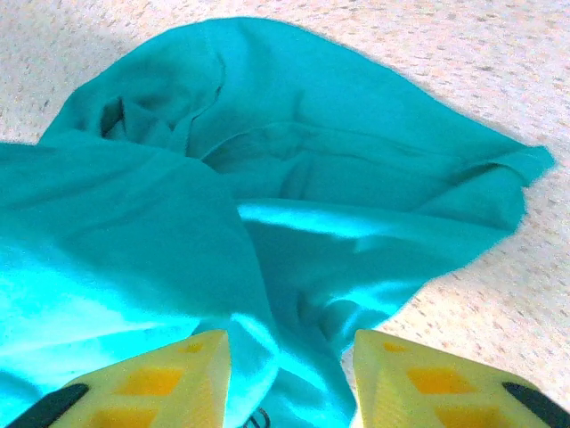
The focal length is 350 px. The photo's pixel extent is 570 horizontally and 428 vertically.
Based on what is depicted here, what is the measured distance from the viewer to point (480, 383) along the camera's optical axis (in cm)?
6.3

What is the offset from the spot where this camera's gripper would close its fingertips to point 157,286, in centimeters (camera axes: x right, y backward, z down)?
(-4.4, -2.2, -1.2)

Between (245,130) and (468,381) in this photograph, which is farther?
(245,130)

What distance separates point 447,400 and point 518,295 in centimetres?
18.4

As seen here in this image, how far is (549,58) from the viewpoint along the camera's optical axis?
0.230m

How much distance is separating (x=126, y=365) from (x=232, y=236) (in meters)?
0.079

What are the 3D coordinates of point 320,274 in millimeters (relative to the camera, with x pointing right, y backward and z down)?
(20, -203, 33)

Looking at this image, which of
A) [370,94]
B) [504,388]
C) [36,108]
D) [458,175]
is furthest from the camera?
[36,108]

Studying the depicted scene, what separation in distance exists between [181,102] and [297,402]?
0.202 metres

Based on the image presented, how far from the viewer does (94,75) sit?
0.913ft

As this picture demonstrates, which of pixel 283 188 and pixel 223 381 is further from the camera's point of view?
pixel 283 188

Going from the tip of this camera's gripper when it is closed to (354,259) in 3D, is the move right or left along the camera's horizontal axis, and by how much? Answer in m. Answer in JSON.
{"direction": "right", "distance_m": 0.037}

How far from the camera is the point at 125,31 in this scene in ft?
0.927

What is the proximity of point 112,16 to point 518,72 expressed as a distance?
31.4cm

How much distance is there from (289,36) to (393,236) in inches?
6.16

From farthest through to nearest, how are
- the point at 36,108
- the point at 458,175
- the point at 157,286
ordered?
the point at 36,108
the point at 458,175
the point at 157,286

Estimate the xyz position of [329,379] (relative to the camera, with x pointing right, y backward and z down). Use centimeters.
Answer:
(2.1, -16.8, 7.8)

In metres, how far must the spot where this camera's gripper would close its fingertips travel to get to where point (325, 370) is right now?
0.089

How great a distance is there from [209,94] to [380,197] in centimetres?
13.3

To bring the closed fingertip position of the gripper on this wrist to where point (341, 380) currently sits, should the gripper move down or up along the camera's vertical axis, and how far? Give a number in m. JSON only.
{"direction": "down", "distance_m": 0.046}

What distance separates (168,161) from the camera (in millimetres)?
162

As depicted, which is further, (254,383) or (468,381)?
(254,383)

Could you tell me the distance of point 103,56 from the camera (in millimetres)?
281

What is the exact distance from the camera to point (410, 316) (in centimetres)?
21.1

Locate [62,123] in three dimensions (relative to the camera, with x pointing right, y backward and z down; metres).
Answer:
(-0.150, -0.231, -0.063)

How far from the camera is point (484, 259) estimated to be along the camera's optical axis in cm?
21.1

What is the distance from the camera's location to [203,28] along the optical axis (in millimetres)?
238
